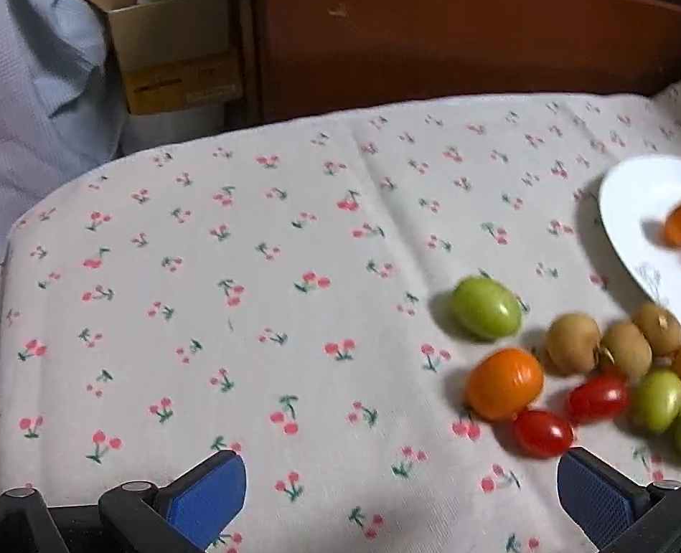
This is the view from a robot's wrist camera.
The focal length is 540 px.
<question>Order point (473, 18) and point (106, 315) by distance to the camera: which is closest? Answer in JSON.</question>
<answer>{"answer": "point (106, 315)"}</answer>
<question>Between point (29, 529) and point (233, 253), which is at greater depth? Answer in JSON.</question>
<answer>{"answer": "point (233, 253)"}</answer>
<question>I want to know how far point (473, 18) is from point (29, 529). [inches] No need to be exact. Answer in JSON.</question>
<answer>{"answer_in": 17}</answer>
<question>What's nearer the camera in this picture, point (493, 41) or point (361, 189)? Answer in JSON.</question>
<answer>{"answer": "point (361, 189)"}</answer>
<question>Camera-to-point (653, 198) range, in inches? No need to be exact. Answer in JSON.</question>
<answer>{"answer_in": 13}</answer>
